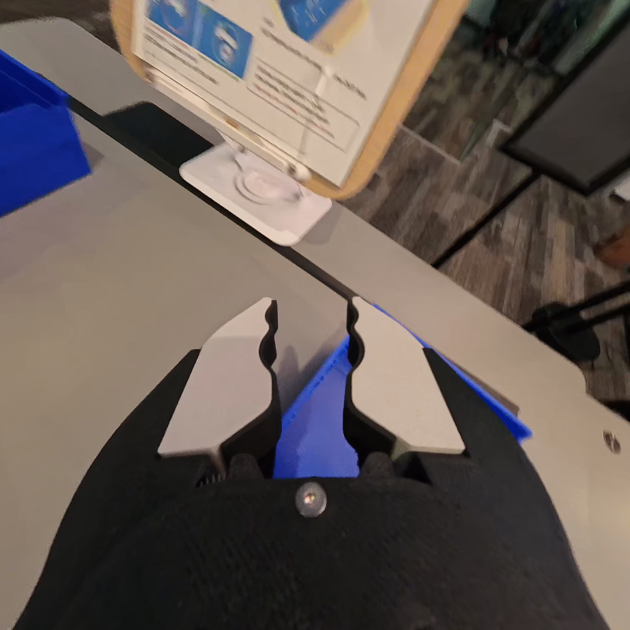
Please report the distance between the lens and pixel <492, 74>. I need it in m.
3.741

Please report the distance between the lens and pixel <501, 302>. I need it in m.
1.596

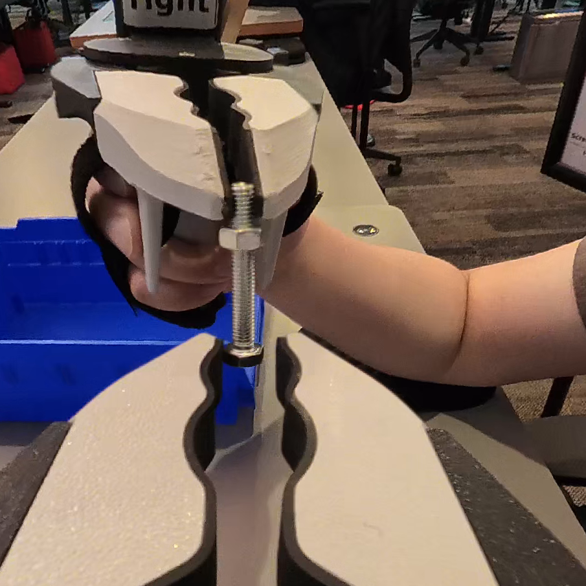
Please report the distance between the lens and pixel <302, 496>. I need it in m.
0.077

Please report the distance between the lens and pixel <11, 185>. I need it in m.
0.984

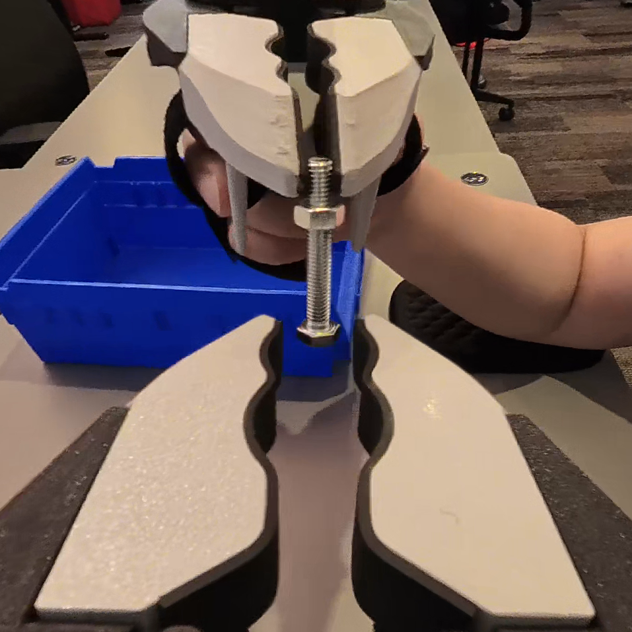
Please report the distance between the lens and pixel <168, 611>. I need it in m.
0.061

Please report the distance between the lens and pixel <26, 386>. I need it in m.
0.464

